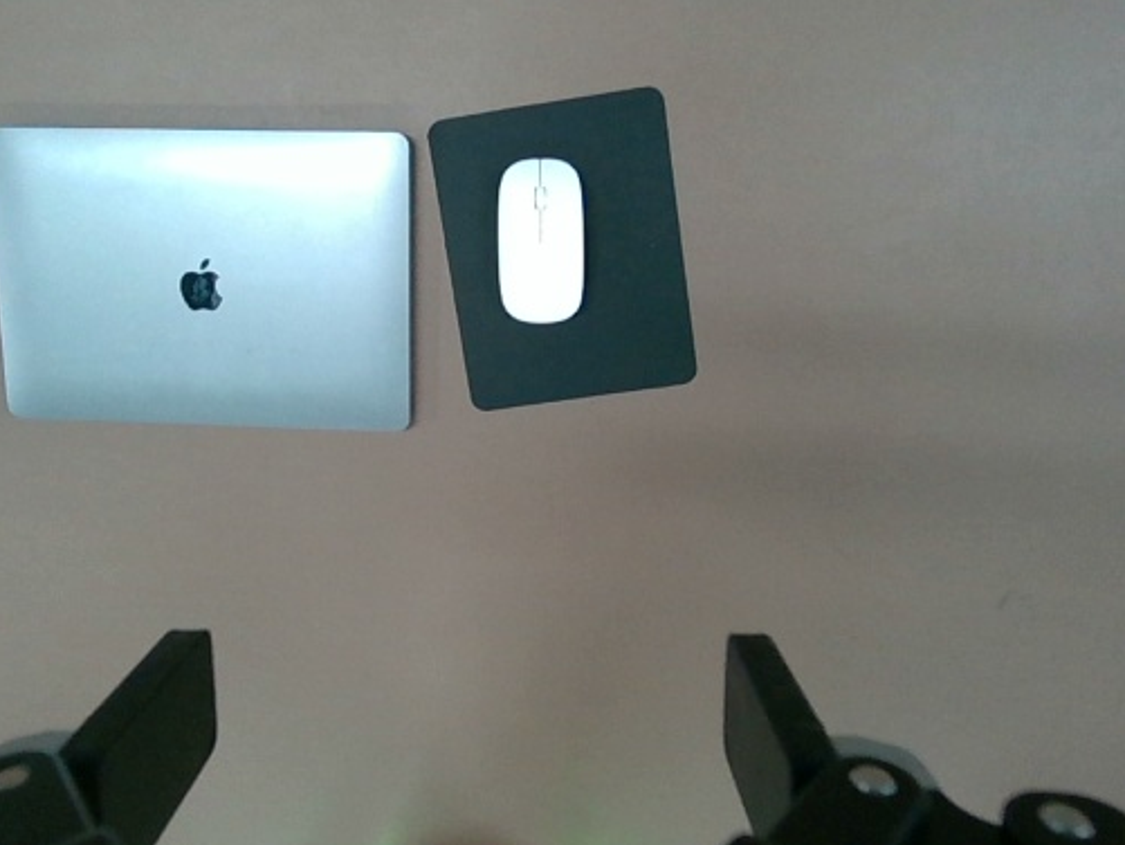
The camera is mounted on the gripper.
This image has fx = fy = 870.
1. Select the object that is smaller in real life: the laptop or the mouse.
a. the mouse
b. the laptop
a.
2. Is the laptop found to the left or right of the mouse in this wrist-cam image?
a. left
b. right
a.
